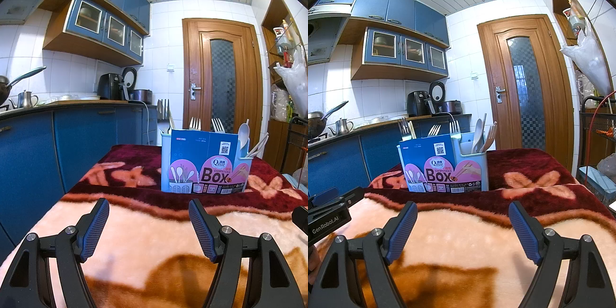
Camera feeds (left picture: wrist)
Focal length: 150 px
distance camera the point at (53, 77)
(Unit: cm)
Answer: It's about 84.5 centimetres away.
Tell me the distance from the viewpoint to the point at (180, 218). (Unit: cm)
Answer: 19.7 centimetres, roughly.
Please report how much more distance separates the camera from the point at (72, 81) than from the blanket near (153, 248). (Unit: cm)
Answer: Around 88.1 centimetres, I think.
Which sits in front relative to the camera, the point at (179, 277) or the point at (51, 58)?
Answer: The point at (179, 277).
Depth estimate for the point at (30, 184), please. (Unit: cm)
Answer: Looks like 43.1 centimetres.
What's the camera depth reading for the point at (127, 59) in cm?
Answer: Approximately 130.6 centimetres.
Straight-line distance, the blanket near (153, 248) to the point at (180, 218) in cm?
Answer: I'd say 6.7 centimetres.
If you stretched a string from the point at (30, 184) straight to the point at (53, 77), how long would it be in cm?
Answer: That's roughly 89.4 centimetres.
